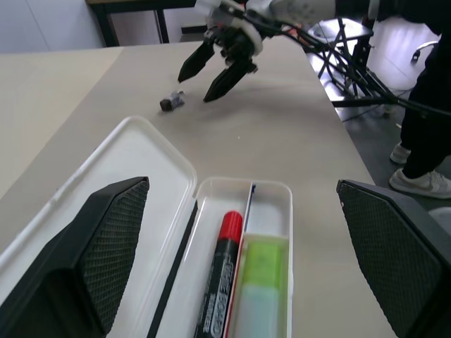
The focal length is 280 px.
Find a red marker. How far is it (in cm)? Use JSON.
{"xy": [212, 317], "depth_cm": 17.0}
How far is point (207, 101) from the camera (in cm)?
35.4
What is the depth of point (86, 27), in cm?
103.2
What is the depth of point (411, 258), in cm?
6.3
